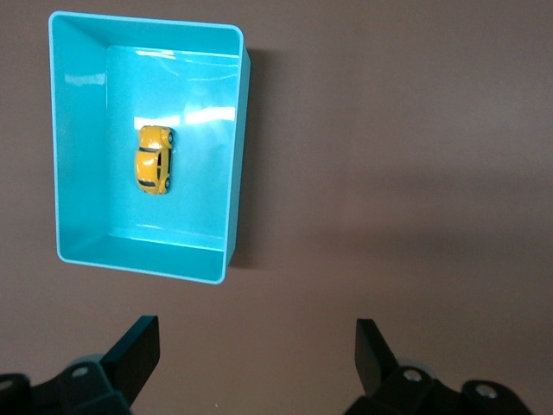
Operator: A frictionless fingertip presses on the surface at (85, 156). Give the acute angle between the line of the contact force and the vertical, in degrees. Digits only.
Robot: 84
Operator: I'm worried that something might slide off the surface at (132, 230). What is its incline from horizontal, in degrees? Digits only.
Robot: 0
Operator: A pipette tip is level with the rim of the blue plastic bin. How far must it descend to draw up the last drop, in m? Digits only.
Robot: 0.094
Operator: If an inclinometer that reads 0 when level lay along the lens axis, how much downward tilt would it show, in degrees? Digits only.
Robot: 78
